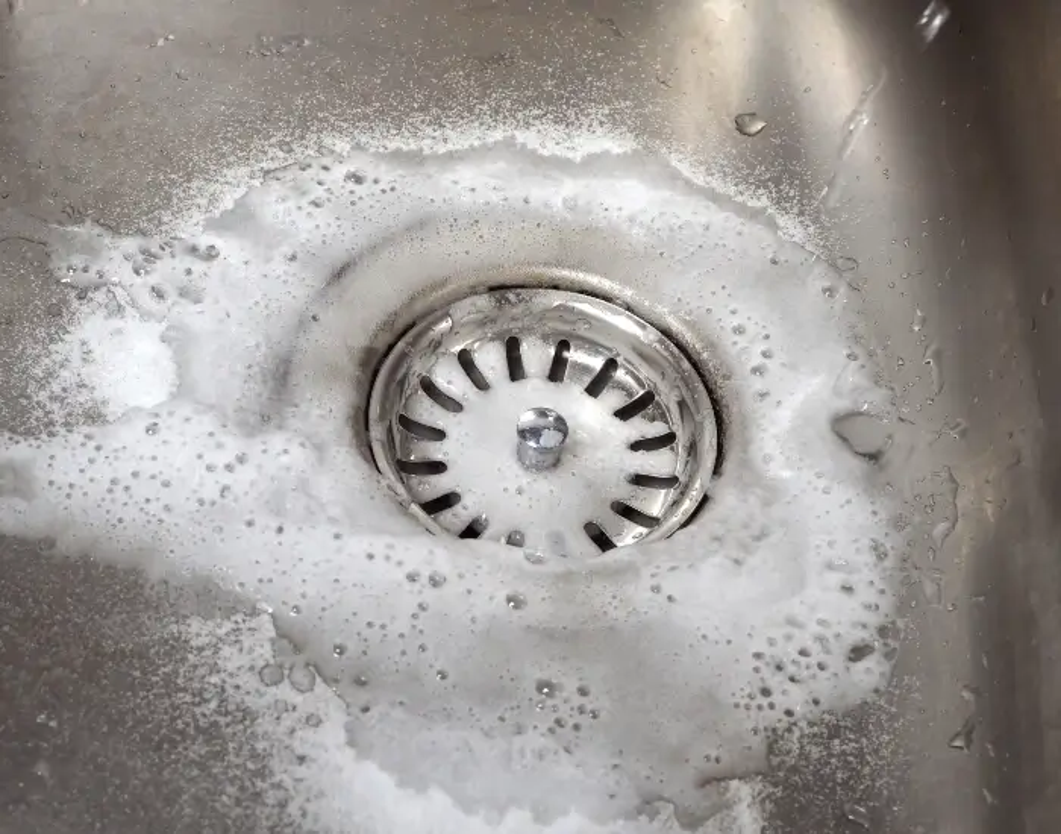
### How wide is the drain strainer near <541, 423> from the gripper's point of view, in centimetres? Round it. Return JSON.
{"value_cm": 8}

